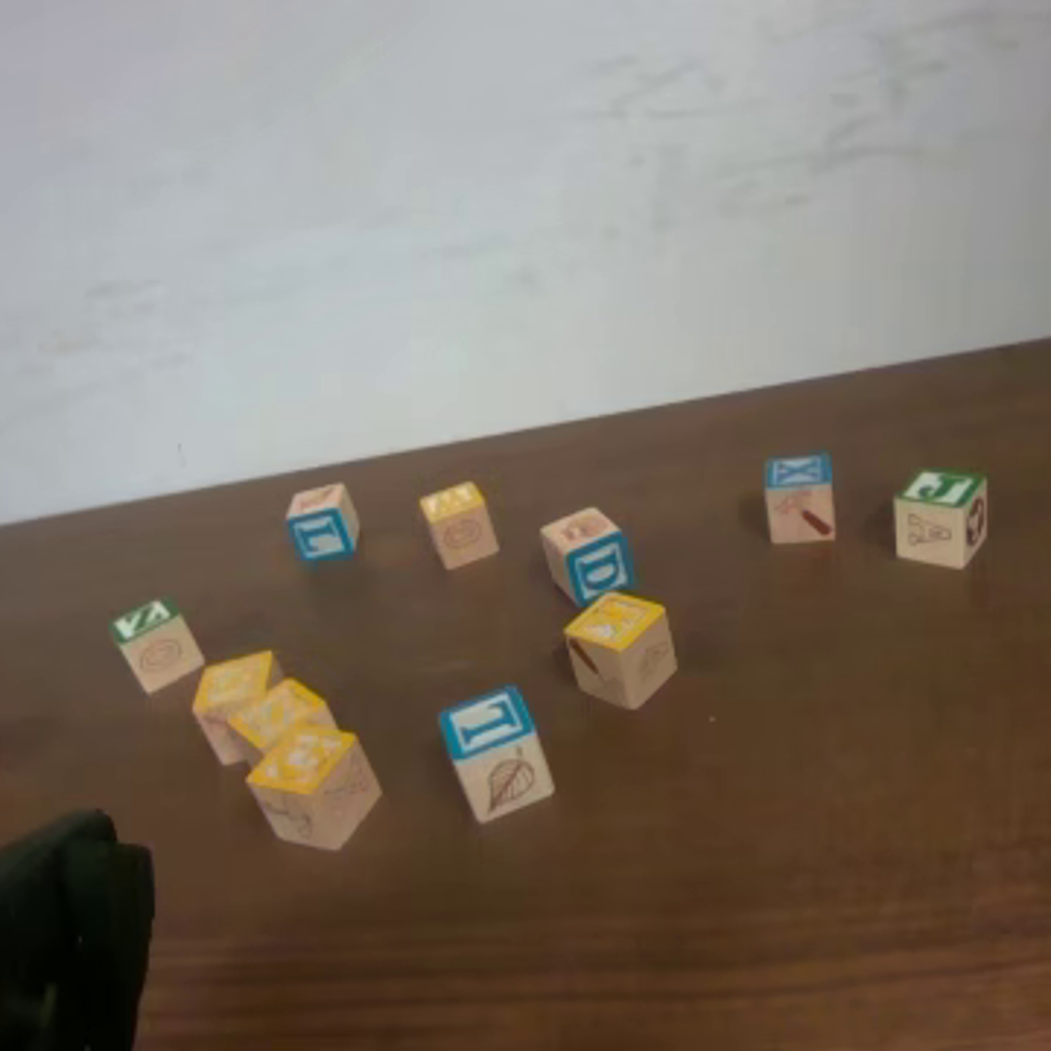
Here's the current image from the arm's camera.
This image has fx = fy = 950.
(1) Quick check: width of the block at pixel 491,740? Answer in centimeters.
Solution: 2.9 cm wide.
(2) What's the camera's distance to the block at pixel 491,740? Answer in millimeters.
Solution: Roughly 329 mm.
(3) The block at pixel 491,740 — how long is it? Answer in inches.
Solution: close to 1.6 in
